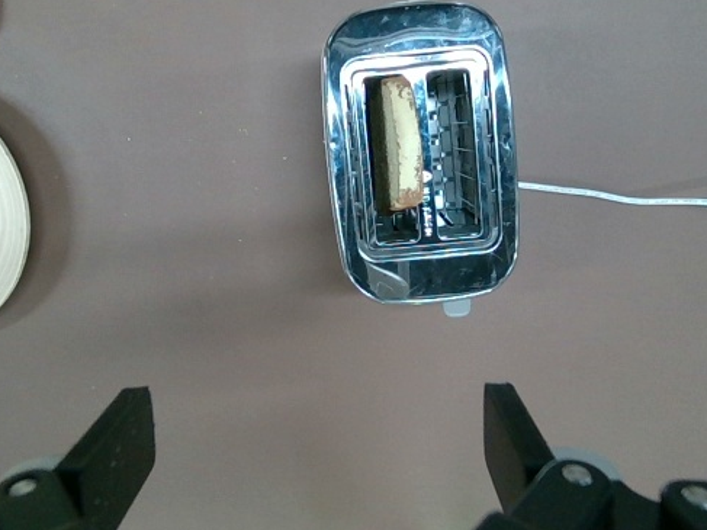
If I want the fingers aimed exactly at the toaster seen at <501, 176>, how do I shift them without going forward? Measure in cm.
13.4 centimetres right and 3.6 centimetres up
